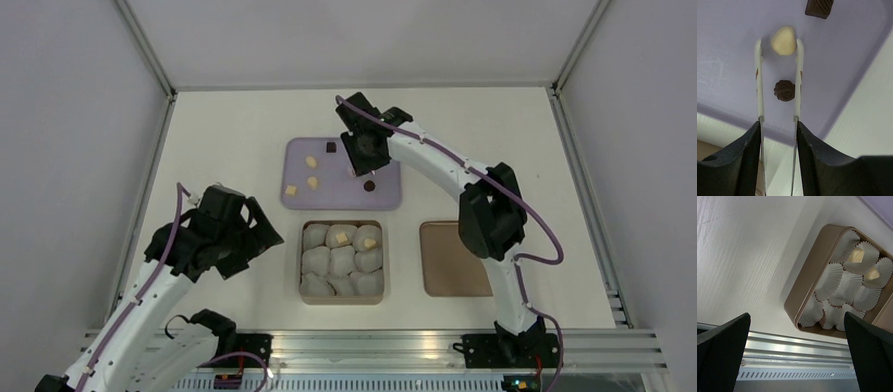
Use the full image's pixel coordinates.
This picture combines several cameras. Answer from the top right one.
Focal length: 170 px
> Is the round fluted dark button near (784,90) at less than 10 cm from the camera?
nope
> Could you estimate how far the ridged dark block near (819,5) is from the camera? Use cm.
18.3 cm
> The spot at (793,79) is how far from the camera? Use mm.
224 mm
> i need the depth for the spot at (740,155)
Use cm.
7.6 cm
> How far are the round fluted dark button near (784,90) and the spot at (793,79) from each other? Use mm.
22 mm
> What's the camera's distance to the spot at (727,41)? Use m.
0.198 m
